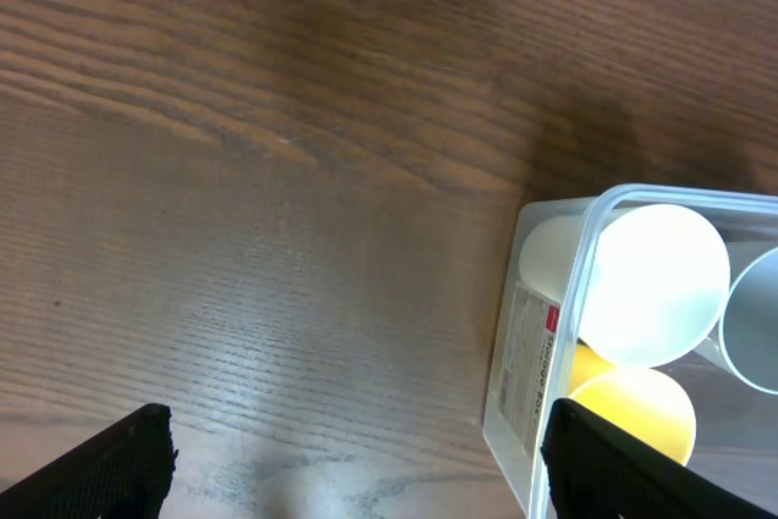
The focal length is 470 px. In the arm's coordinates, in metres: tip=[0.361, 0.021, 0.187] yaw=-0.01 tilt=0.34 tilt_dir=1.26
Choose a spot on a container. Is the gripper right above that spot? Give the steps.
Container: pixel (751, 447)
Going straight down, the gripper lands at: (314, 273)
Gap right in the image ≈ 0.318 m
Gap up in the image ≈ -0.129 m
Image right, in the arm's axes = (cos(yaw), sin(yaw)) = (cos(-0.01), sin(-0.01)) = (1.000, -0.010)
Image up, in the arm's axes = (-sin(yaw), cos(yaw)) = (0.010, 1.000)
Move = gap right · image right + gap up · image up = 0.318 · (1.000, -0.010) + (-0.129) · (0.010, 1.000) = (0.317, -0.132) m
Goal = tip + move = (0.361, 0.021) + (0.317, -0.132) = (0.678, -0.111) m
Distance to move = √(0.317² + (-0.132)²) = 0.343 m
Lined up (within 0.02 m)? 0.343 ≥ 0.02, so no
